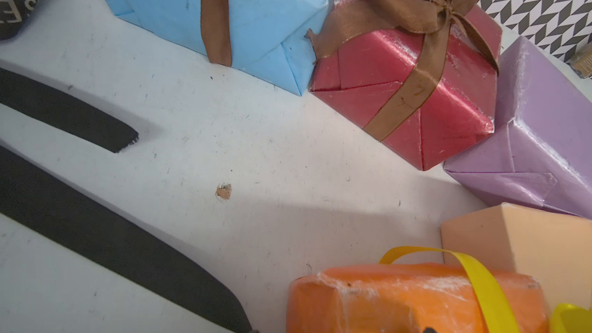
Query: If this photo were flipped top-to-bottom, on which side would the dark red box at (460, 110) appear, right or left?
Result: right
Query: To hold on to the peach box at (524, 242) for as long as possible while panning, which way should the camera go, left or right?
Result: right
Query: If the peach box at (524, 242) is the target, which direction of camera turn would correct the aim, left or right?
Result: right
